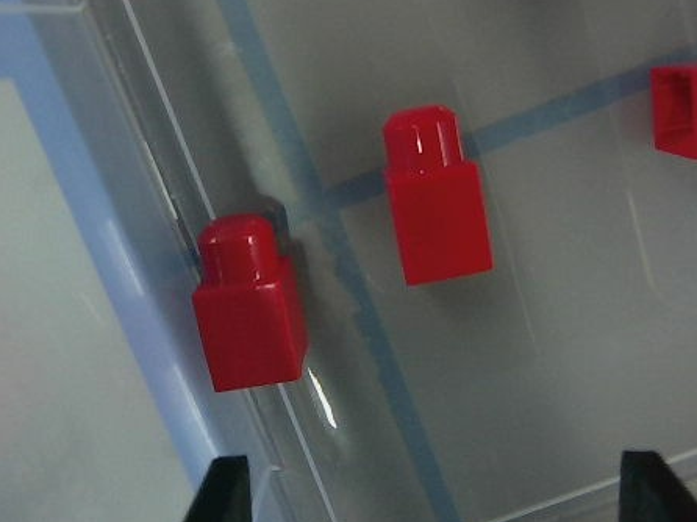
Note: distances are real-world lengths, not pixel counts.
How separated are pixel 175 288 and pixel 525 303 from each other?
0.130 m

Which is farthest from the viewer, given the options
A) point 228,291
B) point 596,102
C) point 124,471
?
point 596,102

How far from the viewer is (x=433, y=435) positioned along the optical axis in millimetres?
290

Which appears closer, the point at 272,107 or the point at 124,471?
the point at 124,471

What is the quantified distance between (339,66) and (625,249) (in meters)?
0.128

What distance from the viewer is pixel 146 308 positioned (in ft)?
0.744

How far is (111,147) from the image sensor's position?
9.42 inches

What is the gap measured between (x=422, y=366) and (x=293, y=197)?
83 millimetres

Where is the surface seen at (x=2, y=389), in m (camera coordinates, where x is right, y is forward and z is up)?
(-0.069, 0.150, -0.026)

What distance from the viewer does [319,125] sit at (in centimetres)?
25.8

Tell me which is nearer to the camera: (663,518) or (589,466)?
(663,518)

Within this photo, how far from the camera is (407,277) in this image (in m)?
0.234

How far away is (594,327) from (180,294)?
15.6cm

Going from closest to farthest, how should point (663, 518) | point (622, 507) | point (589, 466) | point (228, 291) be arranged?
point (663, 518) → point (622, 507) → point (228, 291) → point (589, 466)

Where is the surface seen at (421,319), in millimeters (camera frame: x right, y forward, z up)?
(28, 278, -22)

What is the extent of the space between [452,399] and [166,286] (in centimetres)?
11.9

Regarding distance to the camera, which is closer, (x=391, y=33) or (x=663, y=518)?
(x=663, y=518)

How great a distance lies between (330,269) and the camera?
0.272 meters

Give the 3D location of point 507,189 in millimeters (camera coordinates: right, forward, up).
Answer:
(59, 266, 26)

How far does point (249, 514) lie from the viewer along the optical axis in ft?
0.497

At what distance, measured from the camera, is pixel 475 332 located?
0.280 m

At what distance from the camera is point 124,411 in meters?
0.196

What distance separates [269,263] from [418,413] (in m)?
0.092
